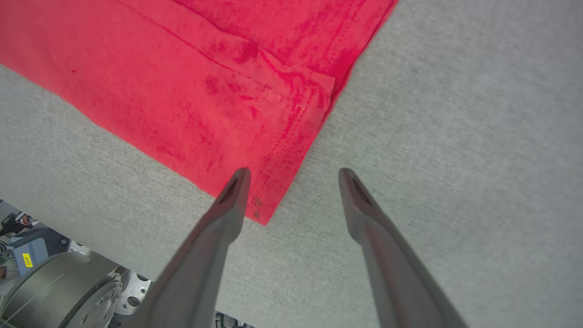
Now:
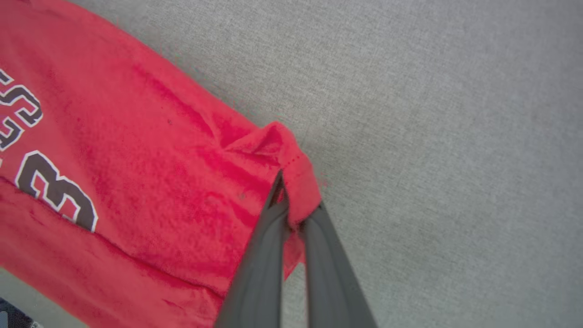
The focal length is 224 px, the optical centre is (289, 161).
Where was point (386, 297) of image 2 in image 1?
[457, 190]
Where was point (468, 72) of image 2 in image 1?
out of view
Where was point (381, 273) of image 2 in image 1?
[454, 160]
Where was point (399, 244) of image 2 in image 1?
[482, 124]
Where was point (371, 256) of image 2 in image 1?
[445, 139]
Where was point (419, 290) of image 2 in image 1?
[498, 182]
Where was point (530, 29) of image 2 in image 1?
out of view
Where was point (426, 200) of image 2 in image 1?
[523, 66]
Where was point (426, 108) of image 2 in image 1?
out of view
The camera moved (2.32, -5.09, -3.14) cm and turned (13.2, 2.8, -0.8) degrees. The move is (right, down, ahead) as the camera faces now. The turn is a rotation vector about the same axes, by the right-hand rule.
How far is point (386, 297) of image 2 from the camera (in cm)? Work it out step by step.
Match in image 1: (457, 190)
Lens distortion: small
With the camera's turn undone = (457, 190) rotated by (-13.2, -2.8, 0.8) degrees = (449, 245)
Disparity in x = 449 − 386 = 63 px
Pixels from centre = 449 − 289 = 160 px
Depth = (focal length × move right − pixels from centre × move ahead) / disparity = (224 × 2.32 − 160 × (-3.14)) / 63 = (519.68 − (-502.4)) / 63 = 1022.08 / 63 = 16.2 cm
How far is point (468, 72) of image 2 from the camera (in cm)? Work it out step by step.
Match in image 1: out of view, so can't triangulate
Depth ≈ 17.0 cm
